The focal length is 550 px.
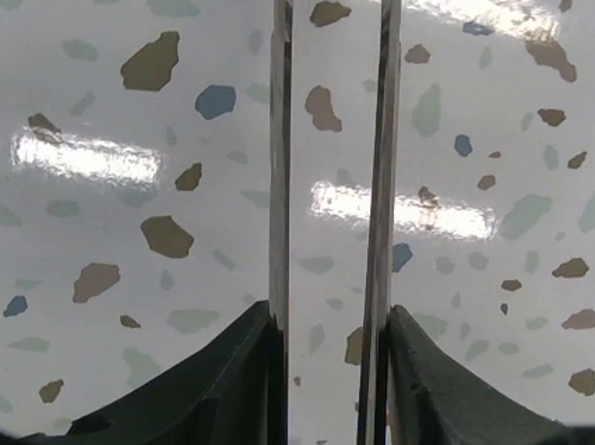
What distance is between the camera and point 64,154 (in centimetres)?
21.1

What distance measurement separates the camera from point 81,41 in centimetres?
19.9

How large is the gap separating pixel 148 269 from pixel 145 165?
0.043 metres

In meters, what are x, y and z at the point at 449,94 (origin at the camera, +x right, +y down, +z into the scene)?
(0.062, -0.052, 0.217)

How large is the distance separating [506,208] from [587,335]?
0.088 m

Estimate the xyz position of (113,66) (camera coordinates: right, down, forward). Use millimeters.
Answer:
(-65, -56, 203)

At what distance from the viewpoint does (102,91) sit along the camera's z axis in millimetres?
205

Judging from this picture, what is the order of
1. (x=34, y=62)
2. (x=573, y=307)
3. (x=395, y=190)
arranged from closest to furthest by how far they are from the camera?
(x=34, y=62) → (x=395, y=190) → (x=573, y=307)

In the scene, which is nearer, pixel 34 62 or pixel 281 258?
pixel 34 62

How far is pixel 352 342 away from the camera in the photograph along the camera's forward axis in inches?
9.80

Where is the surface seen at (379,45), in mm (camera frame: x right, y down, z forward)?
(32, -69, 209)

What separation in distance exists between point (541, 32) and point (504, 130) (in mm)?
42

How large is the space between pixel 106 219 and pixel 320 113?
9.3 cm

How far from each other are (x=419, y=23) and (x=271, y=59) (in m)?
0.059

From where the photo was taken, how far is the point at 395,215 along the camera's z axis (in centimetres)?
23.2

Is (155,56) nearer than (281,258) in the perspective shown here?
Yes

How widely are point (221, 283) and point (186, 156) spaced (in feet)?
0.181

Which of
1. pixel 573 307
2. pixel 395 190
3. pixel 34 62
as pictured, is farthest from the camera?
pixel 573 307

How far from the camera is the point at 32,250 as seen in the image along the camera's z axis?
221 mm

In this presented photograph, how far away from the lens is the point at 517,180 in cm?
23.2

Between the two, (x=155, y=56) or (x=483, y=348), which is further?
(x=483, y=348)

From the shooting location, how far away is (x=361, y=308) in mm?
244

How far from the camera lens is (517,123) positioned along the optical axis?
22.4cm
